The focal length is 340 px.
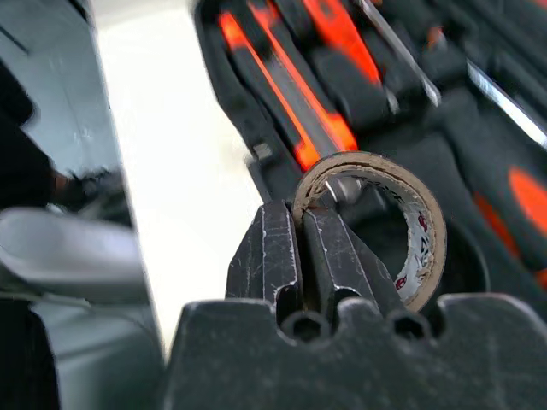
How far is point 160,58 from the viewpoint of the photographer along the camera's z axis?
22.9cm

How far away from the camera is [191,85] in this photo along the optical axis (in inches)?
8.44

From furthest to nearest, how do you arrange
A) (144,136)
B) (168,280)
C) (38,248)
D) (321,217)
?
(38,248)
(144,136)
(168,280)
(321,217)

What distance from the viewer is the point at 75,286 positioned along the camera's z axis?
0.331 m

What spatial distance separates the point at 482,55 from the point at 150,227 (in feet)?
0.611

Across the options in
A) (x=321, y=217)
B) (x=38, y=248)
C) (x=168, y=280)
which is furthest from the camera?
(x=38, y=248)

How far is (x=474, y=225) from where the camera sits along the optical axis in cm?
13.1

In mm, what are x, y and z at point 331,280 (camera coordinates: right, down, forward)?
(11, 14, 61)

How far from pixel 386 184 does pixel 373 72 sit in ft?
0.299

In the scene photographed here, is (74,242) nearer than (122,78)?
No

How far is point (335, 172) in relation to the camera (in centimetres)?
9.6

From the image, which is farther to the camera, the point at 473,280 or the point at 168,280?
the point at 168,280

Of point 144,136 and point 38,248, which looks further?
point 38,248

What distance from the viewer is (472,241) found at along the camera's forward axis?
12.9 centimetres

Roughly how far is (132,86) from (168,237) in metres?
0.113

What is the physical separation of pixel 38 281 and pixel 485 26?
379 millimetres

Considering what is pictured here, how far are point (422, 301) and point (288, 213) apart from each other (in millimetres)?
44

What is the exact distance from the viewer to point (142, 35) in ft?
0.793

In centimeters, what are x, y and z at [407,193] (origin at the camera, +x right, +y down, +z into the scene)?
(4.0, -0.3, 10.1)

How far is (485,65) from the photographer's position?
164mm

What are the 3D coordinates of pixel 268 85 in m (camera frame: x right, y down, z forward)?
(-0.002, -0.062, 0.179)

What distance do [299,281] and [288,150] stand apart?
10.8 centimetres

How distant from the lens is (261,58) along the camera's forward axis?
0.189 meters
